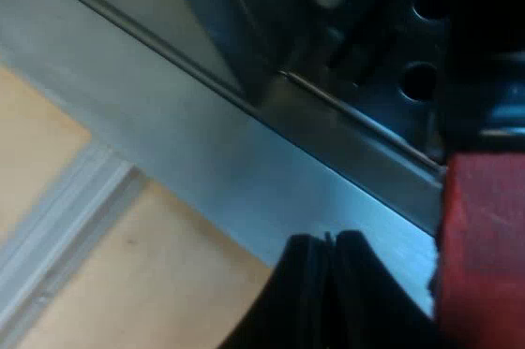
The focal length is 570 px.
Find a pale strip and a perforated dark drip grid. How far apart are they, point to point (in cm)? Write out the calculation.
Pale strip: at (56, 226), depth ≈ 28.6 cm
Perforated dark drip grid: at (417, 82), depth ≈ 25.0 cm
Offset across the image ≈ 18.7 cm
Depth offset = 28.6 − 25.0 = 3.6 cm
Total distance = √(offset across the image² + depth offset²) = √(18.7² + 3.6²) = 19.0 cm
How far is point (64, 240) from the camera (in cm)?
28.5
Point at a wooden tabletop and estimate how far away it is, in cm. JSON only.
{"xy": [160, 284], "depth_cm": 29.7}
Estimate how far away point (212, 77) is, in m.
0.269
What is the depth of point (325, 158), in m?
0.250
